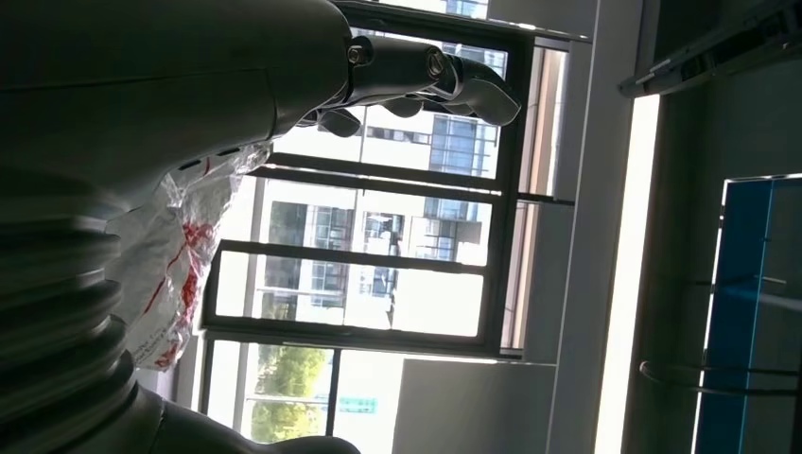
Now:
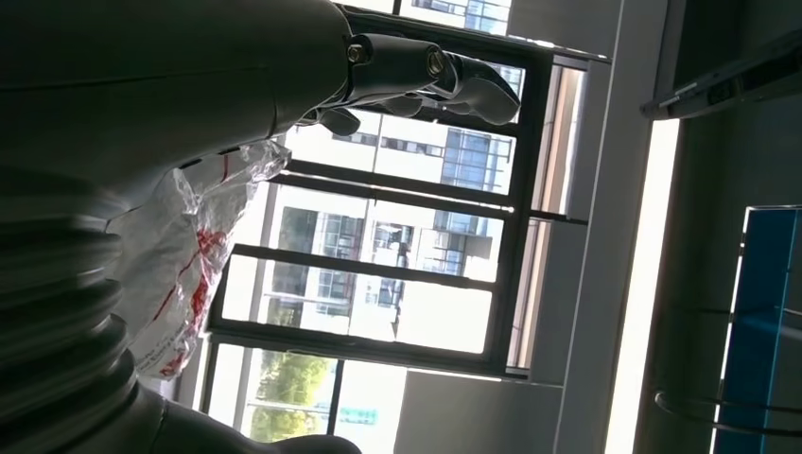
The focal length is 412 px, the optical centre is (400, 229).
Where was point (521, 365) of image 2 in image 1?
[515, 346]
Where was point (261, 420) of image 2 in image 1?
[261, 414]
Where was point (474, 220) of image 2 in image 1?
[464, 206]
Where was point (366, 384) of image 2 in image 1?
[364, 373]
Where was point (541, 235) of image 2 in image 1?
[530, 218]
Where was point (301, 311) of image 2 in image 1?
[295, 305]
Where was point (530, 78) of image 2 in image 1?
[512, 60]
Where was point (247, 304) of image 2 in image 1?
[240, 300]
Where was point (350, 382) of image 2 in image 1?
[348, 372]
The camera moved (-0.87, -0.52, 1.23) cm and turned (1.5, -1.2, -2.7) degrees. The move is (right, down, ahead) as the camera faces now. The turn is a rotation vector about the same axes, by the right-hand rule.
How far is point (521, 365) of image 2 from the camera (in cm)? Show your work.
In image 1: (515, 346)
Lens distortion: small
Without the rotation = (515, 346) rotated by (-1.5, 1.2, 2.7) degrees = (519, 364)
Shift in x = 519 - 521 = -2 px, too small to triangulate
Depth ~ 294.8 cm
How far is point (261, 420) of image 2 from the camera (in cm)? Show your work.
In image 1: (261, 414)
Lens distortion: small
Without the rotation = (261, 414) rotated by (-1.5, 1.2, 2.7) degrees = (260, 419)
Shift in x = 260 - 261 = -1 px, too small to triangulate
Depth ~ 298.8 cm
